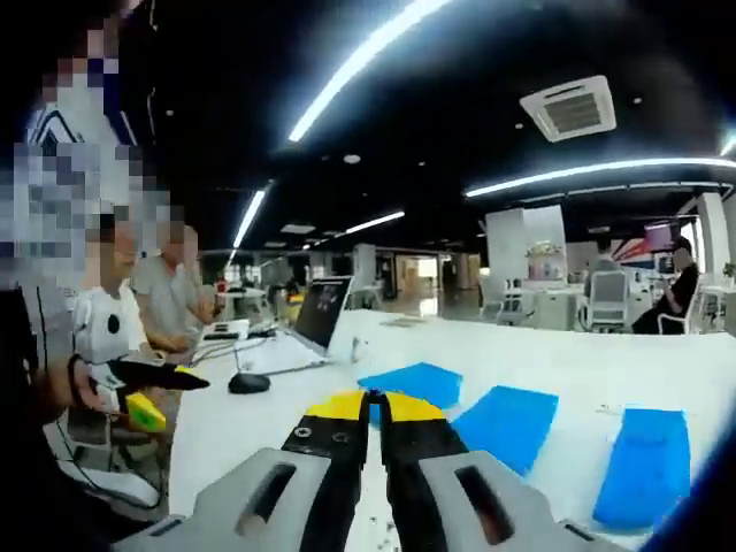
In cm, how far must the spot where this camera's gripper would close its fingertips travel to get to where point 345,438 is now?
6.7

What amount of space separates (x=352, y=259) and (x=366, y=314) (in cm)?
366.1

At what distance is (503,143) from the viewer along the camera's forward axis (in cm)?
228.9

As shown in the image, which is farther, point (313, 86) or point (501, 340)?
point (313, 86)

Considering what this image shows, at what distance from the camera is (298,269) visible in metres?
5.225

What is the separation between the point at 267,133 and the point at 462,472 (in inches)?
121.52

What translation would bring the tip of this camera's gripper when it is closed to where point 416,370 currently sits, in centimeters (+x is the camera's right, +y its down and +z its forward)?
(8.0, 14.1, 35.5)

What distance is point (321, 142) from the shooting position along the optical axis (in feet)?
8.478

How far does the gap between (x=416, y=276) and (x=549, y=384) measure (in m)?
4.318

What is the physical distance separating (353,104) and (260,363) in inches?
93.21

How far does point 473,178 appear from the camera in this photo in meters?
3.354

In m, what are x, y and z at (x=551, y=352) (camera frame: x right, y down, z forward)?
(0.530, 0.222, 0.558)

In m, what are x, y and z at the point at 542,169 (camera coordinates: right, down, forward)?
(2.436, -1.571, 2.631)

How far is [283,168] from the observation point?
10.296ft

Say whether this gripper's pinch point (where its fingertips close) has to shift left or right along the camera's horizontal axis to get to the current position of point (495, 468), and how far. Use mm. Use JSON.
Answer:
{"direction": "right", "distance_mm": 23}

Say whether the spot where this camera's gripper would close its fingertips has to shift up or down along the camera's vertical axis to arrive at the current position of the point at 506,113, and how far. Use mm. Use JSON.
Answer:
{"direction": "up", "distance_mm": 1720}

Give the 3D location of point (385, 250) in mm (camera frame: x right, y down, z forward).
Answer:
(250, -584, 5042)

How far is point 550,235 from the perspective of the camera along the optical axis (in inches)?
121.48

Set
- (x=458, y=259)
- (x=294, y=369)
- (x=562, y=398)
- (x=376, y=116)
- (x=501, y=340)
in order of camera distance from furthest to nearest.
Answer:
(x=458, y=259), (x=376, y=116), (x=501, y=340), (x=294, y=369), (x=562, y=398)

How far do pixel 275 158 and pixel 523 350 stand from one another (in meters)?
3.388

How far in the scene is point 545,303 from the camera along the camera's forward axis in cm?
244.9

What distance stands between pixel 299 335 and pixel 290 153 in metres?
2.800

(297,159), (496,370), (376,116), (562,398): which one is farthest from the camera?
(297,159)

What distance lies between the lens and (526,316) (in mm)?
2946

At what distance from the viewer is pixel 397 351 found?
29.85 inches

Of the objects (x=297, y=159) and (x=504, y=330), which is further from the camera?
(x=297, y=159)

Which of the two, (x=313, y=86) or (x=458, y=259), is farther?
(x=458, y=259)
